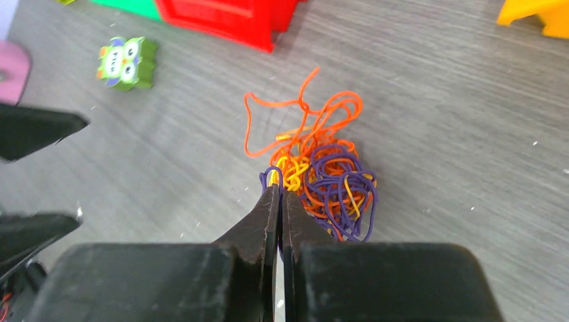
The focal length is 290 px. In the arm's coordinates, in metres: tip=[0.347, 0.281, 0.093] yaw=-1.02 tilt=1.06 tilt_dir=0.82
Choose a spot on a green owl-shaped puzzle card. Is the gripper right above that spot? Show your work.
Green owl-shaped puzzle card: at (127, 66)
Spot straight below the gripper: (309, 195)
Offset right in the image ≈ -0.204 m
Offset up in the image ≈ 0.131 m
Image right, in the arm's axes = (cos(yaw), sin(yaw)) = (cos(-1.02), sin(-1.02)) = (0.523, -0.852)
Image up, in the arm's axes = (-sin(yaw), cos(yaw)) = (0.852, 0.523)
Move = offset right · image right + offset up · image up = -0.204 · (0.523, -0.852) + 0.131 · (0.852, 0.523) = (0.005, 0.242) m
New position = tip + move = (0.347, 0.281) + (0.005, 0.242) = (0.352, 0.523) m
Length of the move = √(0.005² + 0.242²) = 0.242 m
Lined up (within 0.02 m)? 0.242 ≥ 0.02, so no
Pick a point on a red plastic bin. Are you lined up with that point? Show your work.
Red plastic bin: at (241, 20)
Spot straight below the gripper: (309, 195)
Offset right in the image ≈ -0.048 m
Offset up in the image ≈ 0.127 m
Image right, in the arm's axes = (cos(yaw), sin(yaw)) = (cos(-1.02), sin(-1.02)) = (0.523, -0.852)
Image up, in the arm's axes = (-sin(yaw), cos(yaw)) = (0.852, 0.523)
Move = offset right · image right + offset up · image up = -0.048 · (0.523, -0.852) + 0.127 · (0.852, 0.523) = (0.083, 0.107) m
New position = tip + move = (0.347, 0.281) + (0.083, 0.107) = (0.430, 0.388) m
Length of the move = √(0.083² + 0.107²) = 0.135 m
Lined up (within 0.02 m)? 0.135 ≥ 0.02, so no
